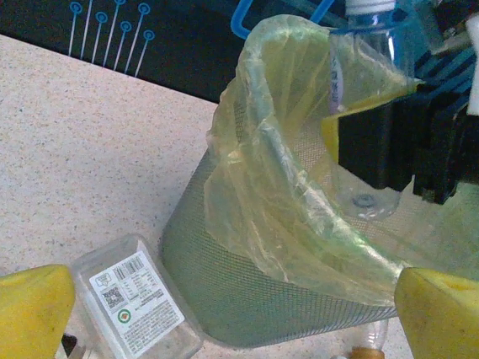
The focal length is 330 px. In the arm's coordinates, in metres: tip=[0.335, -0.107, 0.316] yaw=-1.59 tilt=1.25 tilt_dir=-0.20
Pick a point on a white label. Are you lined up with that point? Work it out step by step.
White label: at (143, 313)
Going straight down, the gripper lands: below the picture
Offset right in the picture ≈ 0.035 m
Offset up in the picture ≈ 0.065 m
Picture right, in the arm's axes = (cos(yaw), sin(yaw)) = (cos(-1.59), sin(-1.59)) = (-0.019, -1.000)
Picture up, in the arm's axes = (-sin(yaw), cos(yaw)) = (1.000, -0.019)
Move = offset right * picture right + offset up * picture up = 0.035 * (-0.019, -1.000) + 0.065 * (1.000, -0.019) = (0.064, -0.036) m
Goal = tip + move = (0.335, -0.107) + (0.064, -0.036) = (0.399, -0.143) m
Distance to move = sqrt(0.064^2 + (-0.036)^2) = 0.073 m
Lined up (within 0.02 m)? 0.073 >= 0.02, so no
